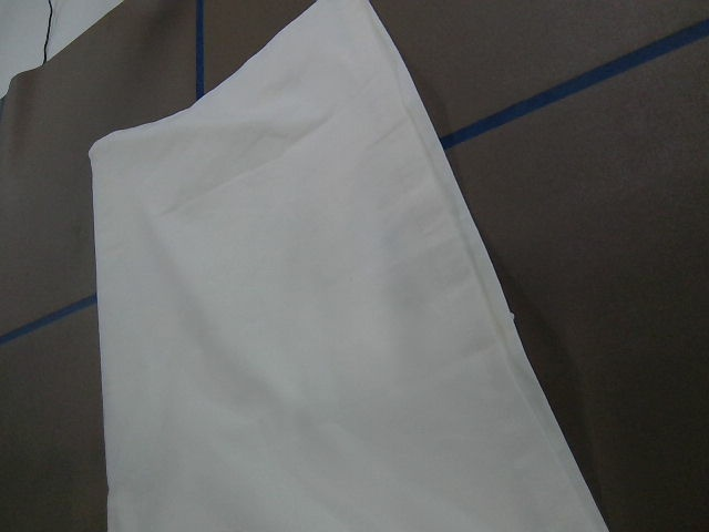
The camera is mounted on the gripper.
Prompt: I'd like the distance from the camera to the spot at (x=383, y=486).
Response: 282 mm.

Prompt: Say the depth of the spot at (x=99, y=435).
Response: 421 mm.

Prompt: Could you check if the spot at (x=635, y=72) is closer to the camera than 600 mm? Answer yes or no.
Response: Yes.

Prompt: Estimate the true distance between the spot at (x=99, y=435) and the spot at (x=635, y=72).
Response: 465 mm.

